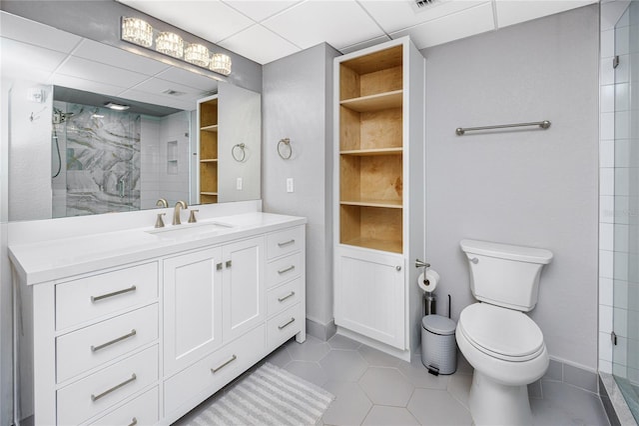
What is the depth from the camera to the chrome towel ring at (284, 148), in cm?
243.6
